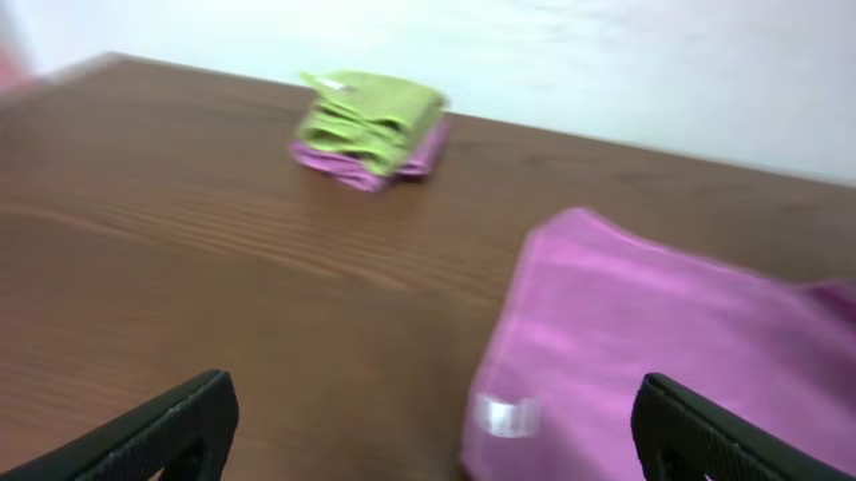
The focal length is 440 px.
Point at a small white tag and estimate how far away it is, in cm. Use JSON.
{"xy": [506, 420], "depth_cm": 25.9}
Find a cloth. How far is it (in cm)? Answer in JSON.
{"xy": [625, 307], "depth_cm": 34.5}
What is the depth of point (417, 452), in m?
0.239
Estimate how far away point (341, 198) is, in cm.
41.6
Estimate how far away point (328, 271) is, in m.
0.339
